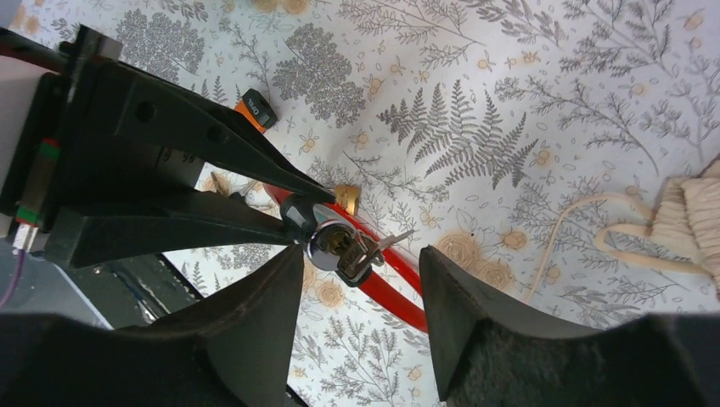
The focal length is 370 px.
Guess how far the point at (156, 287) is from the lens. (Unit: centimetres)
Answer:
46.9 cm
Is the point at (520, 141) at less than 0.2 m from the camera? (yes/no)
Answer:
No
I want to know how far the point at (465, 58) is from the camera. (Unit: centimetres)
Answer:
36.3 cm
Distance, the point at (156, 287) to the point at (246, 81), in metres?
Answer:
0.284 m
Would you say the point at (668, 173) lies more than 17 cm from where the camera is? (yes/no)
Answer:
Yes
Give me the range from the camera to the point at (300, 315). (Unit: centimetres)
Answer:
40.9 cm
